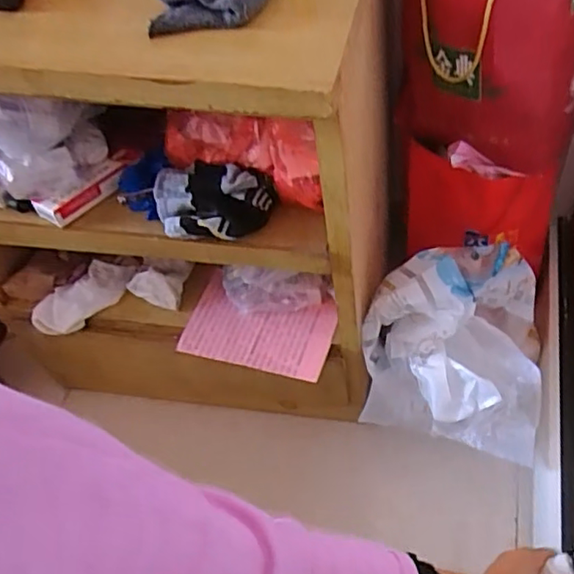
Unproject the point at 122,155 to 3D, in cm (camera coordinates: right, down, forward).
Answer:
(-19.2, -16.3, 80.0)

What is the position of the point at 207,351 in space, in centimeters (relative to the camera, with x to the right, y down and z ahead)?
(-9.8, 9.1, 85.8)

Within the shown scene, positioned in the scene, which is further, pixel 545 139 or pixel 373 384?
pixel 373 384

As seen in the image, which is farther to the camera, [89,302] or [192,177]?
[89,302]

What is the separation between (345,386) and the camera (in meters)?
0.878

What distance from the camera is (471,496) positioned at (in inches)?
36.10

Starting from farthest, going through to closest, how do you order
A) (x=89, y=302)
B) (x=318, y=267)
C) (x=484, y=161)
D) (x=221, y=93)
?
1. (x=89, y=302)
2. (x=484, y=161)
3. (x=318, y=267)
4. (x=221, y=93)

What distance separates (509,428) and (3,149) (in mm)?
720

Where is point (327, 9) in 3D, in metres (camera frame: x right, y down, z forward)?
(0.045, -0.262, 0.568)

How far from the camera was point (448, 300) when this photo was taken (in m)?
0.764

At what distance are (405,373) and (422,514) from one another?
10.60 inches

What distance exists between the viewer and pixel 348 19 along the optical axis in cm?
54.7

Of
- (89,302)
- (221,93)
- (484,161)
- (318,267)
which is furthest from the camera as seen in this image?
(89,302)

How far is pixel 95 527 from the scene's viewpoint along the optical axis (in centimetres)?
24.4

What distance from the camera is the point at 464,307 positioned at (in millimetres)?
771

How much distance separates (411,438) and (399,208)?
0.453m

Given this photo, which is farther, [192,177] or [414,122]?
[414,122]

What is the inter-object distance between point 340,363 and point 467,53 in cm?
44.3

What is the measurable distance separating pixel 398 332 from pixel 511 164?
290mm

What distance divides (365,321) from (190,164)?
30.1 centimetres

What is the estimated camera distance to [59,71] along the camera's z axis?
1.821ft

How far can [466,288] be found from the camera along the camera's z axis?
2.528ft

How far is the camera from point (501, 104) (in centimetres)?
71.6
